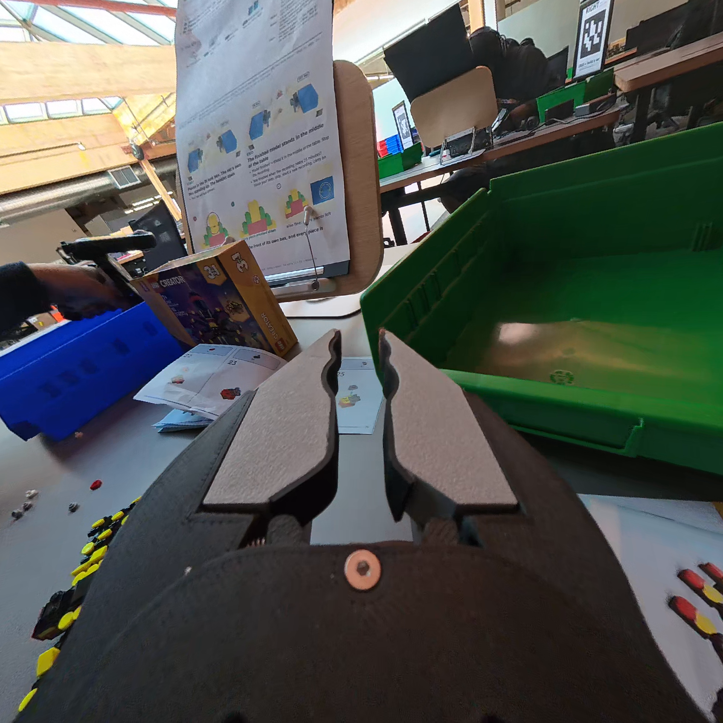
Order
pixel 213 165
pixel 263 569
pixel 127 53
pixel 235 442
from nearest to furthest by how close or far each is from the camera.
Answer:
1. pixel 263 569
2. pixel 235 442
3. pixel 213 165
4. pixel 127 53

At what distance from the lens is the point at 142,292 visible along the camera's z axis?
1.369 ft

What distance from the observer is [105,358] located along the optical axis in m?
0.432

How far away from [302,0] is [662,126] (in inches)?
137.44

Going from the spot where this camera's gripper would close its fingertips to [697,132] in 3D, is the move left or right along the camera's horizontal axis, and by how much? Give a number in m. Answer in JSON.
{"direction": "right", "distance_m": 0.277}

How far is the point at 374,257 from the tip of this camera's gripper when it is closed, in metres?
0.207

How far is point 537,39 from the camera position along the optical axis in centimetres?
416.1

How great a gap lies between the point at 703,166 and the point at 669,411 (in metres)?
0.280

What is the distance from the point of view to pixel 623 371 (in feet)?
0.684

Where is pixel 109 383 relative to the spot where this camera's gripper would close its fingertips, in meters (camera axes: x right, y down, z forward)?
(-0.367, 0.046, 0.289)

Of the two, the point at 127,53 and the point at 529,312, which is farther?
the point at 127,53

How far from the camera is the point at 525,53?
157.6cm

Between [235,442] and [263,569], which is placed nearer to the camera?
[263,569]

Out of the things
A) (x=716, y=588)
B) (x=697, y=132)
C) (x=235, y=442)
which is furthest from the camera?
(x=697, y=132)

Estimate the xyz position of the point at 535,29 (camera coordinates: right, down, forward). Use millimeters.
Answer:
(2385, -4555, 4162)

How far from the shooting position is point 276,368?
0.354m

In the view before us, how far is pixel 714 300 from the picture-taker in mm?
232

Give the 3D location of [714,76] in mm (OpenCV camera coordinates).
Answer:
(1214, -981, 1043)

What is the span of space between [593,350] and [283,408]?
0.247 metres

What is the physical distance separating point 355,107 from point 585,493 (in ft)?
1.261

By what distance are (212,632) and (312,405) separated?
0.176ft

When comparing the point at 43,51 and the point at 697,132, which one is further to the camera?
the point at 43,51

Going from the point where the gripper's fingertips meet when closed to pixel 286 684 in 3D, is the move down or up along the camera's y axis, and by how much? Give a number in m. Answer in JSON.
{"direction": "down", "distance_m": 0.055}

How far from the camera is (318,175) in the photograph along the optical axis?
1.132 feet

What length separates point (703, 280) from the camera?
25.2cm

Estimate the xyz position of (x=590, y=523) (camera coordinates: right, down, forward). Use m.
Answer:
(0.046, 0.033, 0.061)

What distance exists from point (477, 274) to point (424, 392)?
27.0 cm
